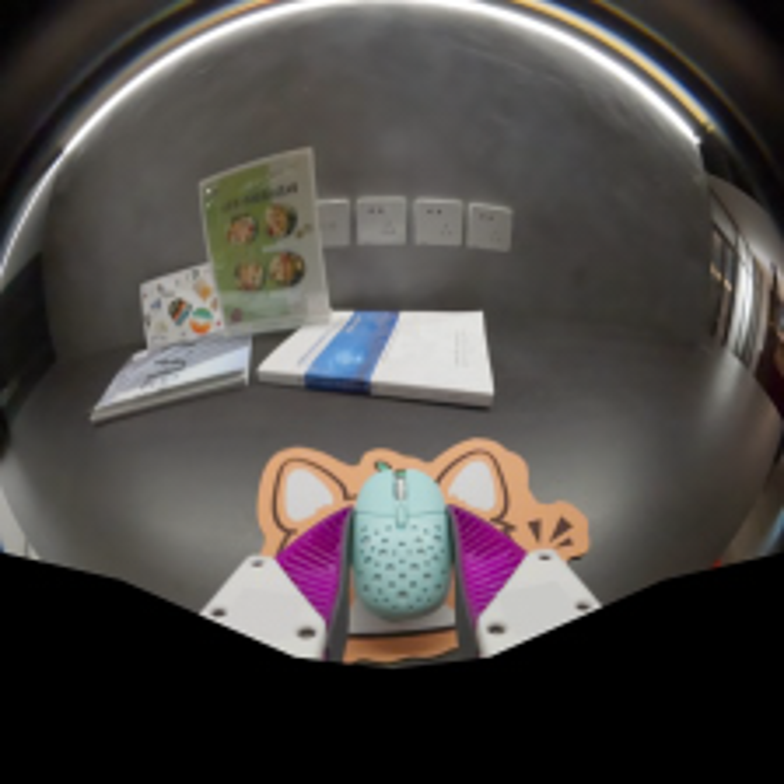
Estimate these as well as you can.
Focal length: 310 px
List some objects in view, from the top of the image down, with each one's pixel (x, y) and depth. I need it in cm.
- white wall socket: [334, 215], 48.3 cm
- white wall socket: [379, 218], 49.2 cm
- white wall socket: [439, 222], 50.0 cm
- white wall socket: [488, 225], 50.3 cm
- white booklet: [183, 306], 50.5 cm
- white booklet: [414, 355], 40.5 cm
- white booklet: [152, 379], 38.6 cm
- orange cat-shaped mouse pad: [299, 488], 24.5 cm

